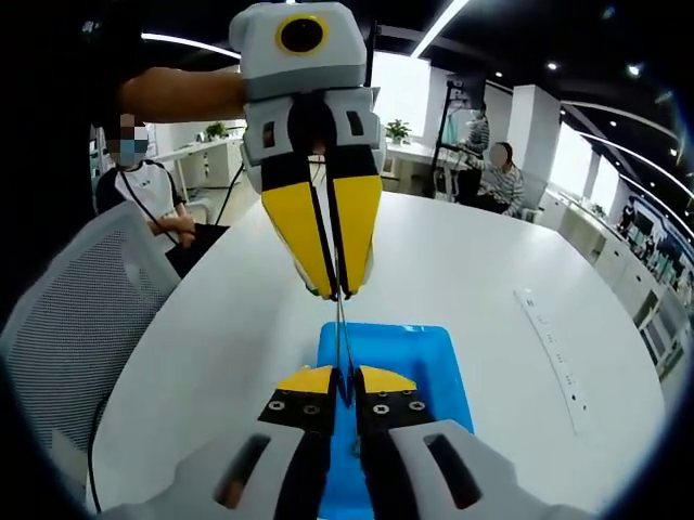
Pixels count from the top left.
Guess how far pixel (272, 355) is from the lens.
a. 0.59 meters b. 0.22 meters c. 0.36 meters d. 0.14 meters
b. 0.22 meters
What's the 3D distance the container at (428, 374) to pixel (269, 151)?
a. 0.05 meters b. 0.24 meters c. 0.11 meters
b. 0.24 meters
Tell me whether pixel (269, 151) is closer to the camera than the container at (428, 374).
a. Yes b. No
a. Yes
State how much farther from the camera pixel (436, 105) is than pixel (403, 275).
a. 0.77 meters b. 1.45 meters c. 5.20 meters d. 2.75 meters
d. 2.75 meters
